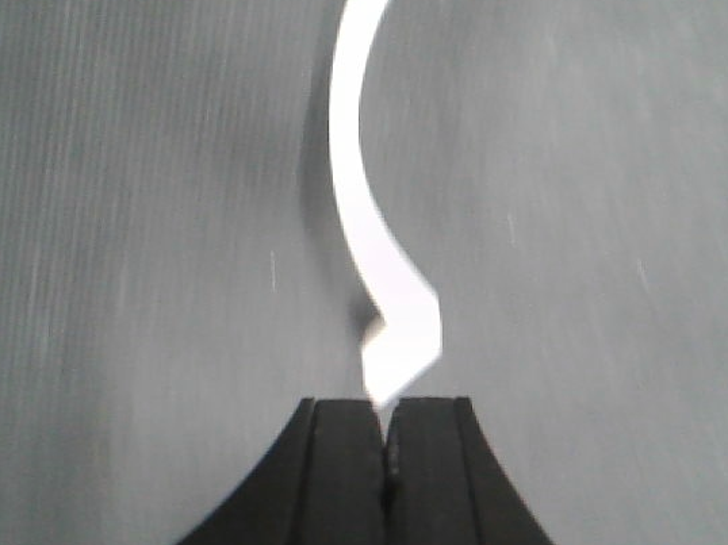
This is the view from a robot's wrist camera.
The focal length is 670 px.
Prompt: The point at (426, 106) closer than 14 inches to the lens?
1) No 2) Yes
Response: 2

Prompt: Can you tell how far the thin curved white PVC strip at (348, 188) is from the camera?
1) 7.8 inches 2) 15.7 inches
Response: 1

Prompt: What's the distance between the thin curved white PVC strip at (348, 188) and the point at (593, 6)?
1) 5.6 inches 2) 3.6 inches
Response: 2

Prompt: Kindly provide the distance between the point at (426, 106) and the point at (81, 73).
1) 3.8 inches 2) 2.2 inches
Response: 1

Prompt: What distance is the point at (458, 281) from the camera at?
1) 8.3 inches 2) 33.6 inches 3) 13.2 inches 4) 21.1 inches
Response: 1

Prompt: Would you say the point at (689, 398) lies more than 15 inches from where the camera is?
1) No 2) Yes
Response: 1

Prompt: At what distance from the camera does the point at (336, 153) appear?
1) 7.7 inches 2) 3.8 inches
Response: 1

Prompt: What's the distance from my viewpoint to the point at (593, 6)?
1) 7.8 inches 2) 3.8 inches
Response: 1

